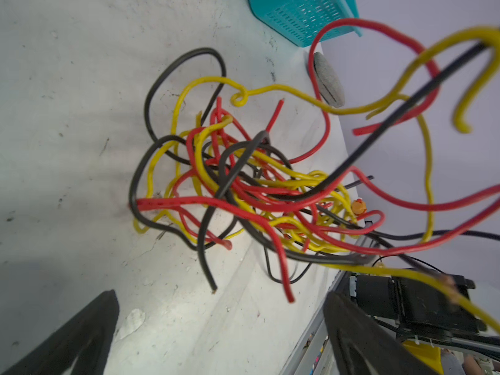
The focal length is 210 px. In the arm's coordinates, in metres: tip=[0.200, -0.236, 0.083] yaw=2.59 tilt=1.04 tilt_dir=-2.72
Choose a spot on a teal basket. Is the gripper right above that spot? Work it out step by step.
Teal basket: pixel (298, 18)
Spot straight below the gripper: (150, 292)
Offset right in the image ≈ 0.178 m
Offset up in the image ≈ 0.356 m
Image right, in the arm's axes = (cos(yaw), sin(yaw)) = (cos(2.59), sin(2.59)) = (-0.852, 0.524)
Image up, in the arm's axes = (-sin(yaw), cos(yaw)) = (-0.524, -0.852)
Move = offset right × image right + offset up × image up = 0.178 × (-0.852, 0.524) + 0.356 × (-0.524, -0.852) = (-0.338, -0.210) m
Goal = tip + move = (0.200, -0.236) + (-0.338, -0.210) = (-0.138, -0.446) m
Length of the move = √((-0.338)² + (-0.210)²) = 0.398 m
Lined up (within 0.02 m)? 0.398 ≥ 0.02, so no
